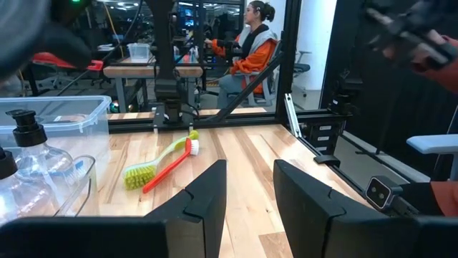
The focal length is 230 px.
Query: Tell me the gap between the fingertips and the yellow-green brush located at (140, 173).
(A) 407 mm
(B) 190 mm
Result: A
